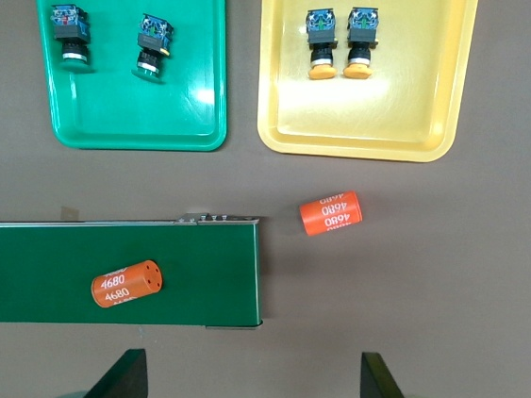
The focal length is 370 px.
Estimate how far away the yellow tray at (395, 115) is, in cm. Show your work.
True span ~ 27.0 cm
Opposite edges: (259, 73), (463, 81)
Apparent span = sqrt((463 - 259)**2 + (81 - 73)**2) = 204 px
Depth = focal length * true span / apparent span = 370 * 27.0 / 204 = 49.0 cm
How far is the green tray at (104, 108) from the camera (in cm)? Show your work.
True span ~ 25.3 cm
Opposite edges: (45, 75), (225, 75)
Apparent span = 225 - 45 = 180 px
Depth = focal length * true span / apparent span = 370 * 25.3 / 180 = 52.0 cm
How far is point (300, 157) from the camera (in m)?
0.531
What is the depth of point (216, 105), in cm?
51.3
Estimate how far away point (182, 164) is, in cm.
54.3
